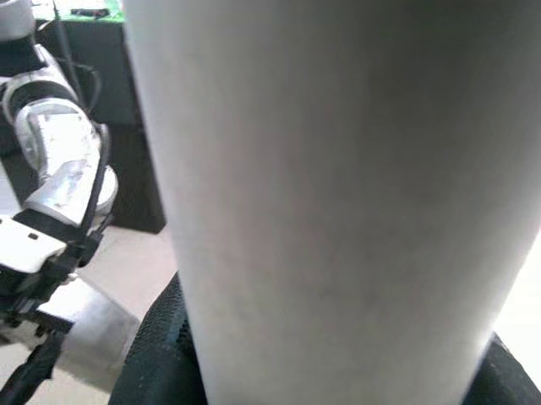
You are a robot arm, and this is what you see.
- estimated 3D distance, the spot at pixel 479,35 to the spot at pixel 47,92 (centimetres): 39
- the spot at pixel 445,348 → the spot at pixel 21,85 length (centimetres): 41
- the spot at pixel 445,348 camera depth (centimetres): 6
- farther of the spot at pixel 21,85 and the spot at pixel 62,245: spot at pixel 21,85
